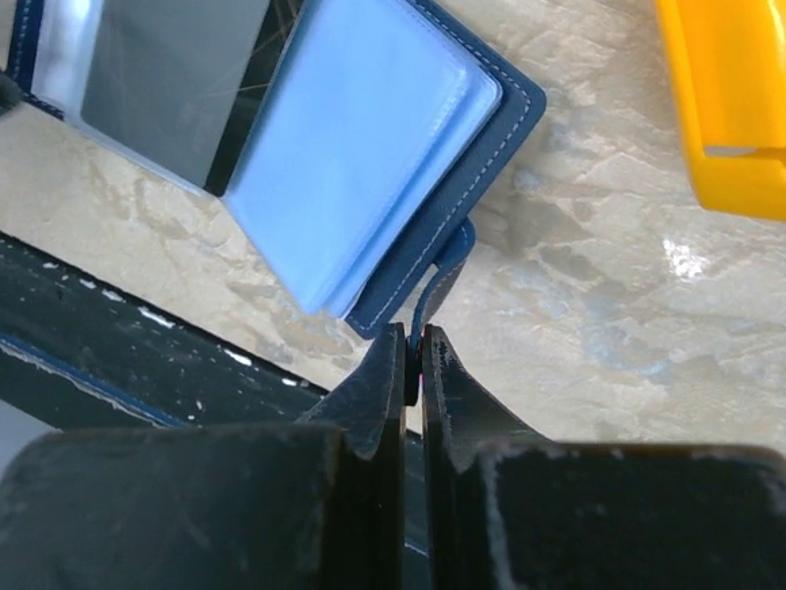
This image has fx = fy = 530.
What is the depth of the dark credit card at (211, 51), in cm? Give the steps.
Physical size ≈ 5.6 cm
Endpoints: (104, 8), (273, 77)
Apparent size = √((273 − 104)² + (77 − 8)²) = 183 px
Depth = focal length × physical size / apparent size = 530 × 5.6 / 183 = 16.2 cm
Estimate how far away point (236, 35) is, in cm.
15.5
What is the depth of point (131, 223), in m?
0.224
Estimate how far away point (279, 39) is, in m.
0.156
